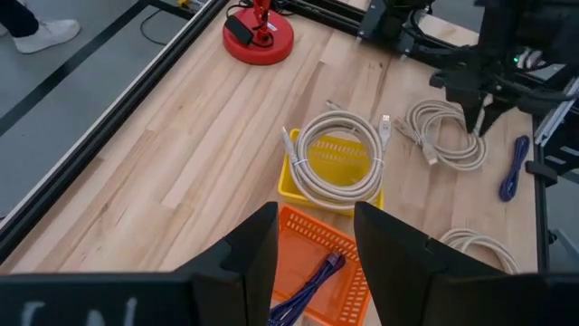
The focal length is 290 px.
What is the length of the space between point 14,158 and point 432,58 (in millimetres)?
1694

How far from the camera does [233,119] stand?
20.61 inches

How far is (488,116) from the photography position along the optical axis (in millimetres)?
470

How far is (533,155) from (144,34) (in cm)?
200.1

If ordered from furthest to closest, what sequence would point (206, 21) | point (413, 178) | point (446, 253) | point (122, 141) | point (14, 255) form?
point (206, 21), point (413, 178), point (122, 141), point (14, 255), point (446, 253)

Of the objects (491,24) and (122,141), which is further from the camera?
(122,141)

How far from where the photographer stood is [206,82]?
0.555 m

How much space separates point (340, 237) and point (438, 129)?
0.335 m

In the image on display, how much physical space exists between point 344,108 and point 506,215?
0.345m

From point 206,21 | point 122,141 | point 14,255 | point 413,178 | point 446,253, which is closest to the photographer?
point 446,253

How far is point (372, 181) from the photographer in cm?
40.7

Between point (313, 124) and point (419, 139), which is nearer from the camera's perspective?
point (313, 124)

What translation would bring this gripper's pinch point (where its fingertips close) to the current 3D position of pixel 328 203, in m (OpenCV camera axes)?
(0.040, 0.032, 0.292)

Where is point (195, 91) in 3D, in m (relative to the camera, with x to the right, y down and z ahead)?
(-0.178, -0.137, 0.541)

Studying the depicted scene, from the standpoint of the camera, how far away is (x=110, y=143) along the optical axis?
1.543 feet

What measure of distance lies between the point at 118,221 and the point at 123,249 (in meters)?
0.043

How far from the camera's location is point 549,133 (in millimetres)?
596

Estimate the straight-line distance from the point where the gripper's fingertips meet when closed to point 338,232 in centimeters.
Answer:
29.8

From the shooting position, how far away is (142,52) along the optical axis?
5.621ft

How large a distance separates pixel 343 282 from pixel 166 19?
80.29 inches

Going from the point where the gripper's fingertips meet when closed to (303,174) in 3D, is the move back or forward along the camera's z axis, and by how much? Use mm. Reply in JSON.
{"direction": "forward", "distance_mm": 291}

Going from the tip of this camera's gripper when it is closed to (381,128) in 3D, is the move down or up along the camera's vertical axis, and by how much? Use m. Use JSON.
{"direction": "up", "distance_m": 0.073}

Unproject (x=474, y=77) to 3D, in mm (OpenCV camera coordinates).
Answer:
(266, -129, 423)

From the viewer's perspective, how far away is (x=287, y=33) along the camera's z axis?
613 millimetres

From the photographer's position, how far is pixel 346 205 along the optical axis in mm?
405

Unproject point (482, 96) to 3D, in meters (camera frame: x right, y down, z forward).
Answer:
(0.277, -0.101, 0.422)

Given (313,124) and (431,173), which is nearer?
(313,124)
